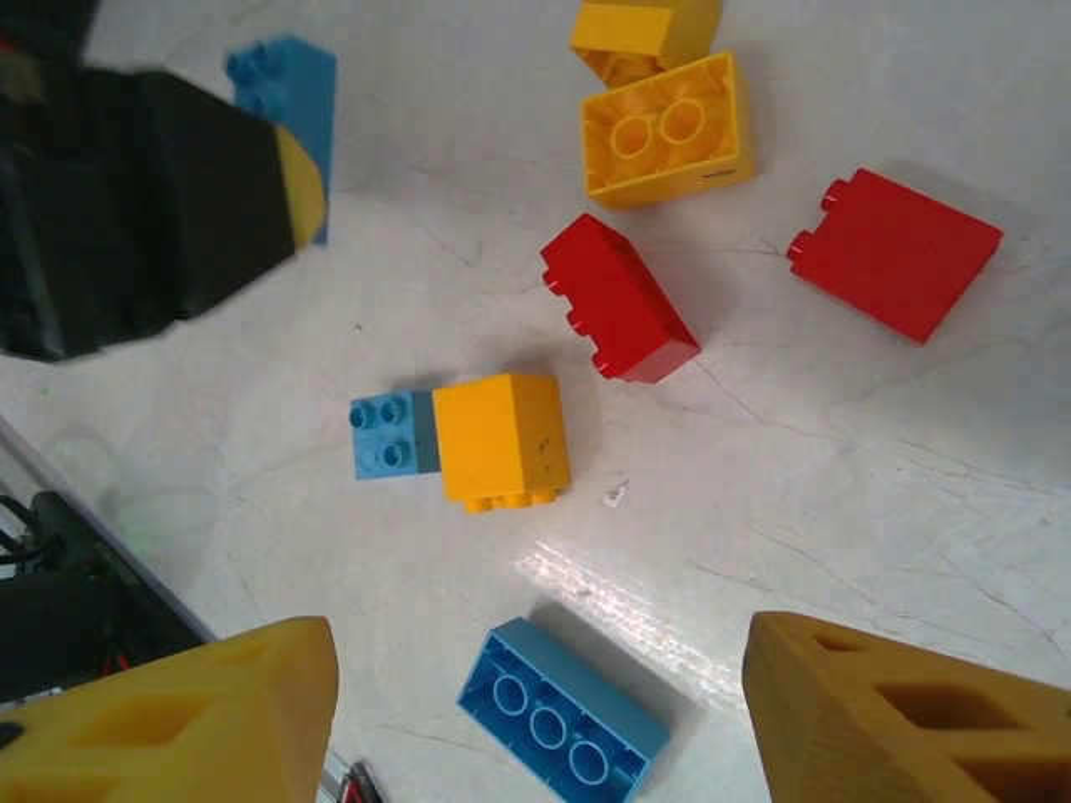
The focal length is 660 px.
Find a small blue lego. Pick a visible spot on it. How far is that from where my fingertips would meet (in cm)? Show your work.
Where the fingertips would meet: pixel (538, 651), depth ≈ 9.3 cm
Small blue lego: pixel (394, 435), depth ≈ 25.0 cm
Forward = object depth - fingertip depth = 25.0 - 9.3 = 15.7 cm
Right of the fingertips ≈ -5.2 cm
Down from the fingertips ≈ -2.3 cm
Straight-line distance = sqrt(forward^2 + right^2 + down^2) = sqrt(15.7^2 + (-5.2)^2 + (-2.3)^2) = 16.7 cm
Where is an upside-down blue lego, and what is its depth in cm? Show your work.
Position in the image: (564, 711)
Edges: (523, 763), (597, 670)
Size in the image = sqrt((597 - 523)^2 + (763 - 670)^2) = 119 px
Real size ≈ 3.8 cm
Depth = focal length * real size / size in the image = 660 * 3.8 / 119 = 21.1 cm
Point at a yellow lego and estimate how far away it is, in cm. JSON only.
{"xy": [499, 439], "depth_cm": 20.9}
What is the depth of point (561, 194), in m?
0.236
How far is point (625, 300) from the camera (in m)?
0.189
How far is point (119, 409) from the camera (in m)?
0.387
